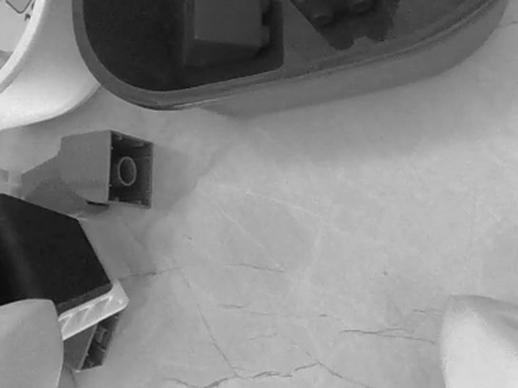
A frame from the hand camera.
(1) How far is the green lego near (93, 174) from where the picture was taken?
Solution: 232 mm
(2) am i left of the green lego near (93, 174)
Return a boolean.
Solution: false
